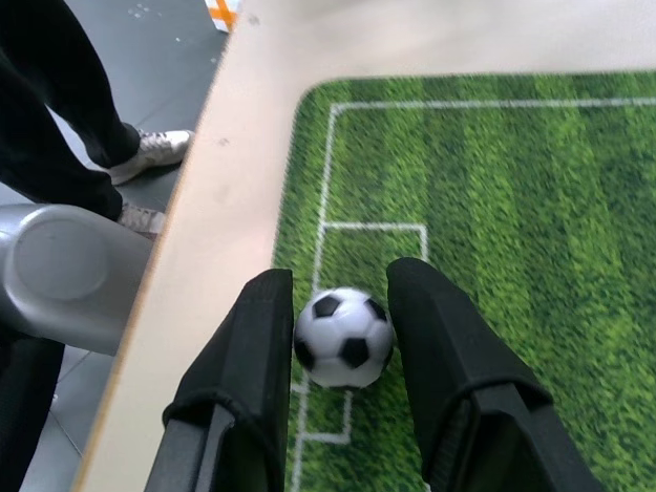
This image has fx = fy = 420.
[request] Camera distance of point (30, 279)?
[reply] 0.265 m
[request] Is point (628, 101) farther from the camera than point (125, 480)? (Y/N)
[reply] Y
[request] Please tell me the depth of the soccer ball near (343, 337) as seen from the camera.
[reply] 0.082 m
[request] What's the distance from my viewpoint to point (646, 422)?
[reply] 0.095 m
